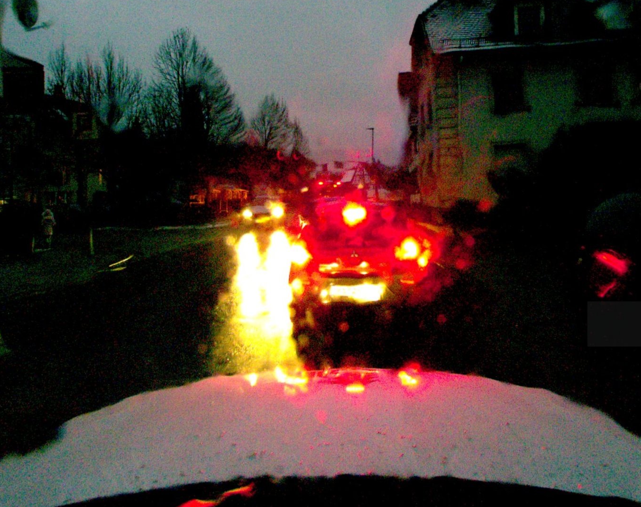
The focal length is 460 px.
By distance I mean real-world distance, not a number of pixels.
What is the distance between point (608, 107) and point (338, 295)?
15.7 metres

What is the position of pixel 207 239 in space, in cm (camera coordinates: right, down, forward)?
(-421, -52, 1746)

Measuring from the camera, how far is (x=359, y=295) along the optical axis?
5.28 metres

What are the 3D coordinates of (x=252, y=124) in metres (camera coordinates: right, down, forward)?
(-7.20, -13.73, 48.48)

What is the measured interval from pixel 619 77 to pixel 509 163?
4.88m

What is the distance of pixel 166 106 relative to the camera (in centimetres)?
2578

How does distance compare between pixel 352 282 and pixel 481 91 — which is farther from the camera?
pixel 481 91

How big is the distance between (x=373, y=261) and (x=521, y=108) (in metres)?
13.8

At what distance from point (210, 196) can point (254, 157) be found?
5399 millimetres

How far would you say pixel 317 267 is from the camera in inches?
212

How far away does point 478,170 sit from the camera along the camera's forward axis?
16596 mm

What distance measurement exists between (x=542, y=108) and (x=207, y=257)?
505 inches

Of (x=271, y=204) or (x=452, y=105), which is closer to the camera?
(x=452, y=105)

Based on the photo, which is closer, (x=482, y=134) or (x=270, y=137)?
(x=482, y=134)

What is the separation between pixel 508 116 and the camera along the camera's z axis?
16245mm

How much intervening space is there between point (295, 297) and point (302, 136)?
1855 inches

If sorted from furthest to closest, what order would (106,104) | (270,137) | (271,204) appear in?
(270,137), (271,204), (106,104)

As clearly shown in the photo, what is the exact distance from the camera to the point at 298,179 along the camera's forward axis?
2847 inches

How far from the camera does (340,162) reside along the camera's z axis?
63.0 metres

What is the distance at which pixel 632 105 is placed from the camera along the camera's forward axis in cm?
1571

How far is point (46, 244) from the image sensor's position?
15.1 meters

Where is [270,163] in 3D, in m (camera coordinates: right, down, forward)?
(-5.18, -9.44, 48.06)

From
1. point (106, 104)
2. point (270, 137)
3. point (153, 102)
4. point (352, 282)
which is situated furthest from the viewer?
point (270, 137)
